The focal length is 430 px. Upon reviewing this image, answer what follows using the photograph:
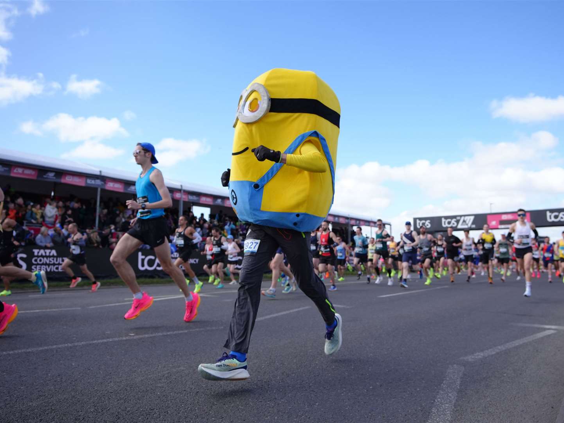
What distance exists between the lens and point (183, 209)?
82.9 feet

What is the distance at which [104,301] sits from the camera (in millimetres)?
8182

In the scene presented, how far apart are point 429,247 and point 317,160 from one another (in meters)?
15.5

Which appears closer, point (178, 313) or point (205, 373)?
point (205, 373)

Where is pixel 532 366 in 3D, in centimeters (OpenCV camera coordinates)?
(215, 133, 367)

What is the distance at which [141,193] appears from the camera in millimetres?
5169

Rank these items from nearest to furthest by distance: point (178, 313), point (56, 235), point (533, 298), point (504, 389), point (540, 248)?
point (504, 389), point (178, 313), point (533, 298), point (56, 235), point (540, 248)

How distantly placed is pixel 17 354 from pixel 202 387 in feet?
6.32

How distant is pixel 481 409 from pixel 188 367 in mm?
2086

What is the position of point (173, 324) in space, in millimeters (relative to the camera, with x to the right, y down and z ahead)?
(-1379, 1429, 5509)

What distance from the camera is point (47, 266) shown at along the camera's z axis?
43.7 feet

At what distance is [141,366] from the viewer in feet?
11.1

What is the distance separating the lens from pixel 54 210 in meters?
15.5

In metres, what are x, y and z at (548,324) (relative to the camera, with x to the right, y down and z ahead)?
(3.80, 1.61, 6.11)

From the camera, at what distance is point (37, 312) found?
21.1ft

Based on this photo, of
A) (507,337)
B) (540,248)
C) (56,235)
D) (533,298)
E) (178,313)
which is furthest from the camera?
(540,248)

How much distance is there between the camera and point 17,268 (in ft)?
23.6

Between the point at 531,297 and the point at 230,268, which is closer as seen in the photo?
the point at 531,297

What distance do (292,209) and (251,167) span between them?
1.30ft

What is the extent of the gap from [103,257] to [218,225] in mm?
8480

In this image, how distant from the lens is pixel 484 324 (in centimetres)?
593

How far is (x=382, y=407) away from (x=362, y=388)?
34 centimetres

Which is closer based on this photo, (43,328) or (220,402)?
(220,402)
